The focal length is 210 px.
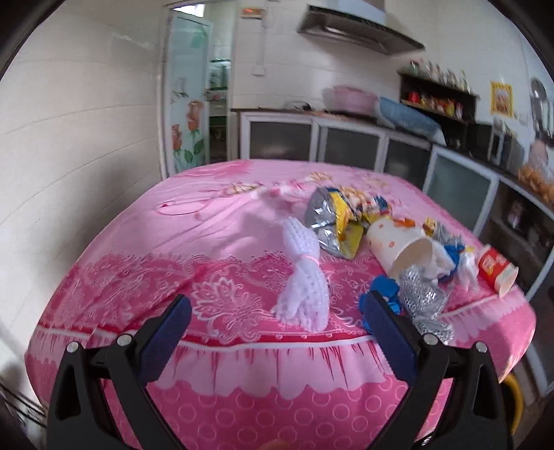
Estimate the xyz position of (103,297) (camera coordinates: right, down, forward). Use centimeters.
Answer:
(-18.3, 6.5, 16.3)

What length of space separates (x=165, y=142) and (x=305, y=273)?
1.98m

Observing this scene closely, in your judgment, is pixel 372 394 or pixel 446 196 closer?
pixel 372 394

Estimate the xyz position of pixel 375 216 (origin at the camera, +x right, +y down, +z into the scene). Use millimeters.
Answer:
(155, -31, 309)

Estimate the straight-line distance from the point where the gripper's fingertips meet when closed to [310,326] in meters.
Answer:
0.07

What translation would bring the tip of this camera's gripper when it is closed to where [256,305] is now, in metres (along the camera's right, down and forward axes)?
(-0.020, 0.033, 0.069)

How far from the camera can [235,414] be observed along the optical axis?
10.9 cm

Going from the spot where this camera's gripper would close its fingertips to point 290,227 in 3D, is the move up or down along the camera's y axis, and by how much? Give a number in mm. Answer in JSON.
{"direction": "up", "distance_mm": 45}

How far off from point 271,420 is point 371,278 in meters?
0.20

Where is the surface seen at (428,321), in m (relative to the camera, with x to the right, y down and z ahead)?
(0.145, 0.082, 0.155)

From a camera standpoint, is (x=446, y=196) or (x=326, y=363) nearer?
(x=326, y=363)

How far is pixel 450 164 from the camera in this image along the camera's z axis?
3.353ft

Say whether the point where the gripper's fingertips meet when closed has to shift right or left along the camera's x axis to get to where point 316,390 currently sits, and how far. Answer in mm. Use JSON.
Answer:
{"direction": "right", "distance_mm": 31}

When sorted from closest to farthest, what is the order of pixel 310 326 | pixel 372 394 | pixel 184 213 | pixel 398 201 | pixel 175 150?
pixel 372 394
pixel 310 326
pixel 184 213
pixel 398 201
pixel 175 150

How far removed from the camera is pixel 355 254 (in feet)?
0.93

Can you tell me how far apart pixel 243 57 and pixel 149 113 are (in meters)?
0.89

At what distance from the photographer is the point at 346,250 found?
10.82 inches

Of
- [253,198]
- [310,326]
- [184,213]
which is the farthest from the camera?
[253,198]

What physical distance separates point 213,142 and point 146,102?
1.13 metres

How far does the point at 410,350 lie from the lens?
2.30 inches

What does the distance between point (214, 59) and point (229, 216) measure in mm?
2487

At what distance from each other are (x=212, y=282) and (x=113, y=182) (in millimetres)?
1342

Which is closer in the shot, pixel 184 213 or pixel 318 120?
pixel 184 213

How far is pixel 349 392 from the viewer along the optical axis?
0.418 feet

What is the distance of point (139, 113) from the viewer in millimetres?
1179

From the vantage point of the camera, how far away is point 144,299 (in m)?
0.18

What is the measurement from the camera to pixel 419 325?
0.16m
